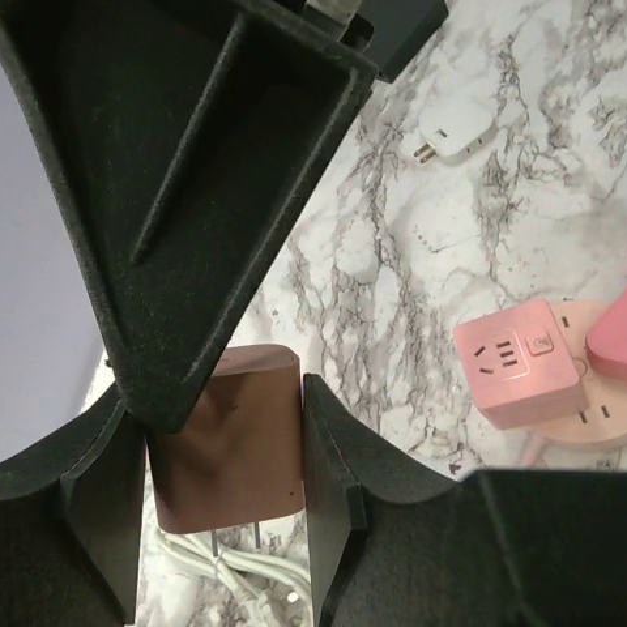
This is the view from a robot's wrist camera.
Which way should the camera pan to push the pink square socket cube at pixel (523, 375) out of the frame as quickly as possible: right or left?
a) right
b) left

b) left

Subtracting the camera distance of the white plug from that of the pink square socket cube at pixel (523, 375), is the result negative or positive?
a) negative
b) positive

a) negative

